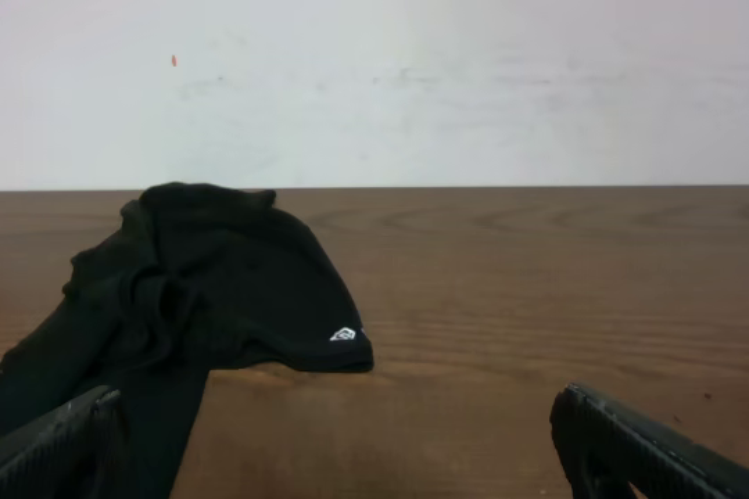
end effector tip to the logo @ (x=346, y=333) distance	26 cm
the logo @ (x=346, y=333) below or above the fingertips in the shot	Above
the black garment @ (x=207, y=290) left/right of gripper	Left
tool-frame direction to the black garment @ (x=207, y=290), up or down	Down
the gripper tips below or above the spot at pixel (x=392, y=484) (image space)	Above
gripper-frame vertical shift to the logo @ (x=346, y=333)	Down 14 cm
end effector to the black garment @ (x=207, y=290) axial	26 cm
